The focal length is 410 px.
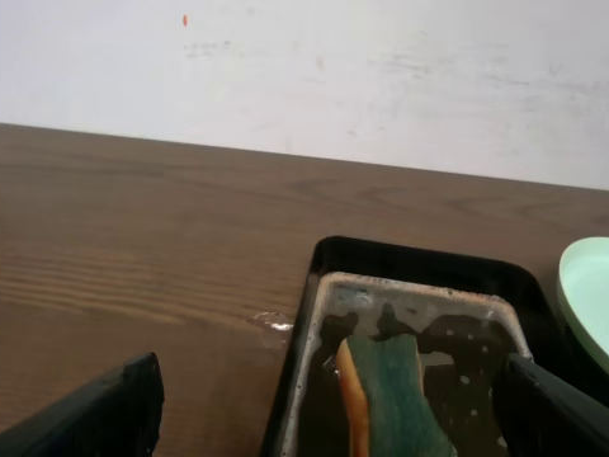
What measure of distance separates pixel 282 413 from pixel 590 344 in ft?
0.720

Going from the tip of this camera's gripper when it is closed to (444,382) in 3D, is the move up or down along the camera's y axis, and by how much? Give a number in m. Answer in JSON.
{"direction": "down", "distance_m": 0.074}

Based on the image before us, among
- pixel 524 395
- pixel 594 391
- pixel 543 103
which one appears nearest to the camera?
pixel 524 395

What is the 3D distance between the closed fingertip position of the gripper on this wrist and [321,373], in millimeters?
198

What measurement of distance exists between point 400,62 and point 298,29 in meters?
0.136

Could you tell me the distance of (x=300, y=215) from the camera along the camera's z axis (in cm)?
46.8

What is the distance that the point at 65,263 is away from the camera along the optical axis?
369mm

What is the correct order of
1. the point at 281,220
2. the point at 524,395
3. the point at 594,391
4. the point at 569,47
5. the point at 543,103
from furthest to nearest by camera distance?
the point at 543,103
the point at 569,47
the point at 281,220
the point at 594,391
the point at 524,395

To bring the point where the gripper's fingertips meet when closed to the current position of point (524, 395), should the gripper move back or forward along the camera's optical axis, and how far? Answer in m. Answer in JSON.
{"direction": "back", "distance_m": 0.018}

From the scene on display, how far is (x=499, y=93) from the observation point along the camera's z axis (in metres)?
0.534

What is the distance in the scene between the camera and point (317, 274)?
1.188 ft

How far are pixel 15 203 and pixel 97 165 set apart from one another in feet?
0.363

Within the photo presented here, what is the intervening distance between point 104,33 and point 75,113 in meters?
0.128

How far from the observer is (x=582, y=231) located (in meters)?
0.483

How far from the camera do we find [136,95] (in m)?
0.583

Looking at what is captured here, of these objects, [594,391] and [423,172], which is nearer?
[594,391]

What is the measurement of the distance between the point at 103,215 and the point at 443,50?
446mm

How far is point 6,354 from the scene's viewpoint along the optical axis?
28.5 cm

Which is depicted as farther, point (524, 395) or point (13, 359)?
point (13, 359)

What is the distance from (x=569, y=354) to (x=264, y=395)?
0.686 ft

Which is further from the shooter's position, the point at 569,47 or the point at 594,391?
the point at 569,47

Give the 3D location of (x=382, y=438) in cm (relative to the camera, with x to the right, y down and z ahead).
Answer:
(4.2, 11.4, 22.0)

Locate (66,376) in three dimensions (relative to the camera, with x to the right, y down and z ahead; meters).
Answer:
(-0.154, 0.096, 0.275)

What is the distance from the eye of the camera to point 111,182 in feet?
1.644

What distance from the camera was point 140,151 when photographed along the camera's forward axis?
0.581 meters

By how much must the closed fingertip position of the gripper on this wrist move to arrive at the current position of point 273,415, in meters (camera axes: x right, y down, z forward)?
(-0.022, 0.072, 0.140)

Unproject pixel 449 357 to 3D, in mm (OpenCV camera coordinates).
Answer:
(108, 96, 300)
